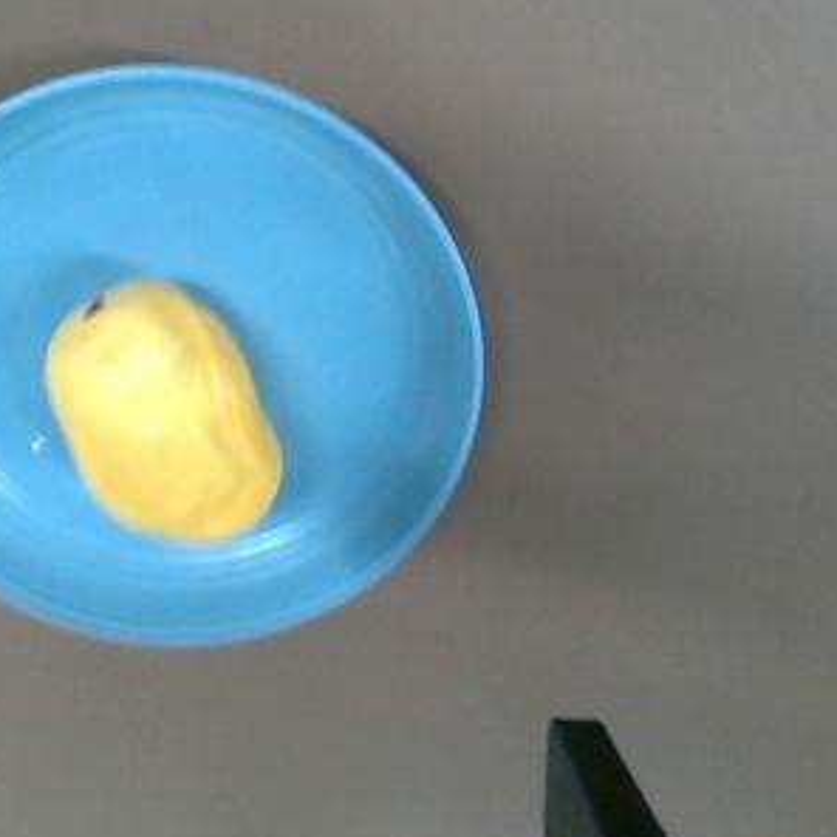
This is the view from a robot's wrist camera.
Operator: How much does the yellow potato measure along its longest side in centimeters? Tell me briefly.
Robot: Along its longest axis, the yellow potato measures 8.4 centimeters.
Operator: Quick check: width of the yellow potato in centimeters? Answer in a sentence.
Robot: The real-world width of the yellow potato is close to 5.8 centimeters.
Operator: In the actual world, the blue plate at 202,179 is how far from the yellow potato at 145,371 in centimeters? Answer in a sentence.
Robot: The blue plate at 202,179 and the yellow potato at 145,371 sit about 6.3 centimeters from each other.
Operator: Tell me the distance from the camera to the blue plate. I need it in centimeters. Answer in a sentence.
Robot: In this image, the depth of the blue plate is roughly 33.5 centimeters.
